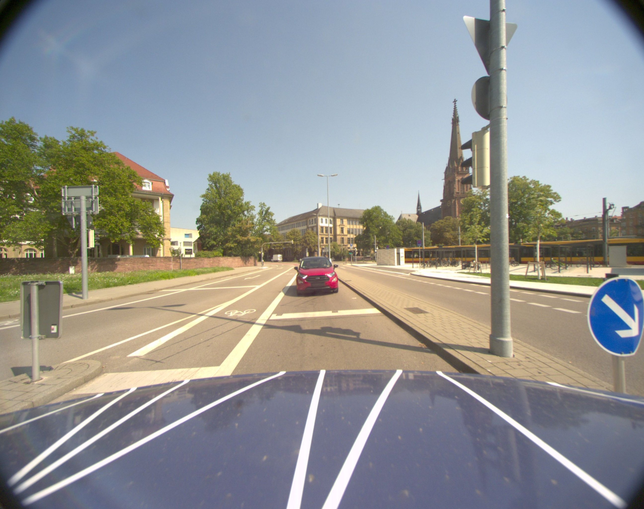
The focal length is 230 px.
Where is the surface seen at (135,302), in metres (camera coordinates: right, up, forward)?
(-8.53, -2.08, 10.28)

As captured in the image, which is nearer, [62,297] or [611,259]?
[62,297]

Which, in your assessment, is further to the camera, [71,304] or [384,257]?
[384,257]

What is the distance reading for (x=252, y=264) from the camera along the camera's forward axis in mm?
53710

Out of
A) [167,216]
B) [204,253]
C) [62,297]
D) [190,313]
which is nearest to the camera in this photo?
[190,313]

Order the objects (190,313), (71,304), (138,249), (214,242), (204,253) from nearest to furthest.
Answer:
1. (190,313)
2. (71,304)
3. (204,253)
4. (138,249)
5. (214,242)

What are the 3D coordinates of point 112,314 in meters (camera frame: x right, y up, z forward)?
(-7.48, -2.05, 8.02)

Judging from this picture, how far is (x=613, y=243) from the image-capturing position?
26690mm

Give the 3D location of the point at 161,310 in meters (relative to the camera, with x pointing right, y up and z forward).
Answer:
(-6.04, -1.99, 8.44)

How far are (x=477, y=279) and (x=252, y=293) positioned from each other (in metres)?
13.8

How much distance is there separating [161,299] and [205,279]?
1006 cm

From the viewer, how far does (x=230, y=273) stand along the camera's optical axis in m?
28.8

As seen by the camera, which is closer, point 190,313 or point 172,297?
point 190,313

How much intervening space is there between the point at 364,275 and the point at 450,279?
6.72m

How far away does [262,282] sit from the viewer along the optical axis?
16747mm

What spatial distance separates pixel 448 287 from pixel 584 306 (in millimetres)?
4645

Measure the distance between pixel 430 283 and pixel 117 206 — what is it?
38324mm

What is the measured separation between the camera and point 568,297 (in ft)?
27.3

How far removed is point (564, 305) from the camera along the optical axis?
7072 mm

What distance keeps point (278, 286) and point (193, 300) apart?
487 cm

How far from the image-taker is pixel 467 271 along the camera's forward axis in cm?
2283

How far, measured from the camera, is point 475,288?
35.5ft

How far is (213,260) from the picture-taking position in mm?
41903
